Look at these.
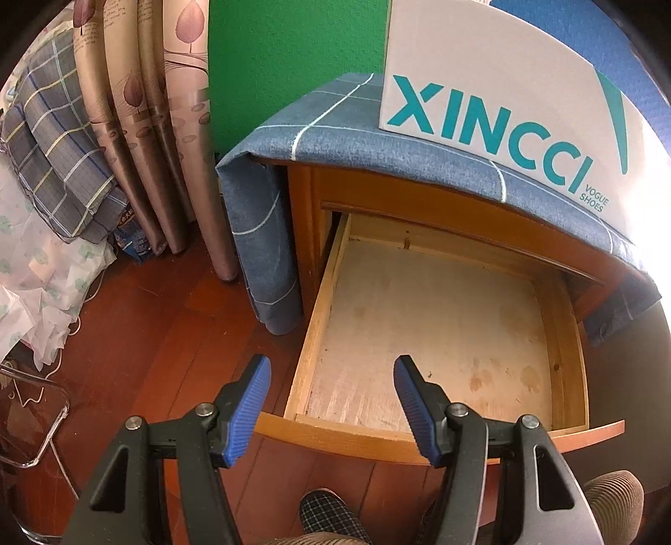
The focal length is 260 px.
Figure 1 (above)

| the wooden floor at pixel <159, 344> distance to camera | 21.6 in |
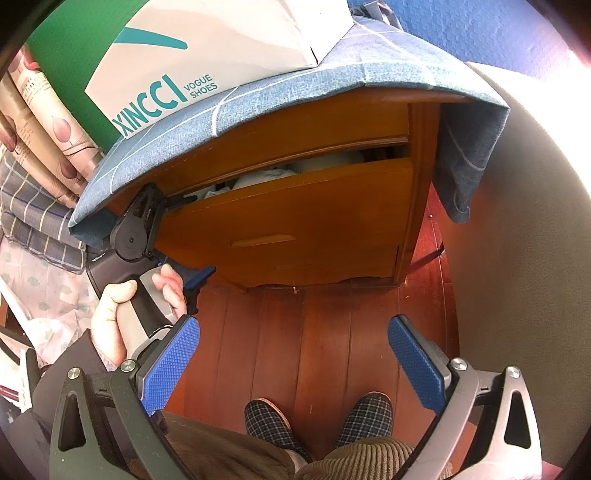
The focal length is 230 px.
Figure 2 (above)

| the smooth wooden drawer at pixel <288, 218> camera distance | 10.6 in |
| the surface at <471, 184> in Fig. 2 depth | 5.6 in |
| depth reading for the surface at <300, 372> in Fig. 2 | 18.8 in |
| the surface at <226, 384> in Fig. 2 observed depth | 20.3 in |
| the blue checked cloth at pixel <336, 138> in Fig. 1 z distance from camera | 5.1 in |
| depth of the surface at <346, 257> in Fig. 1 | 14.6 in |
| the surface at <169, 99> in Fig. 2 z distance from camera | 6.1 in |
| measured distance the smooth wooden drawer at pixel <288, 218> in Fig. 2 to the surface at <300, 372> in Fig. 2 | 15.1 in |
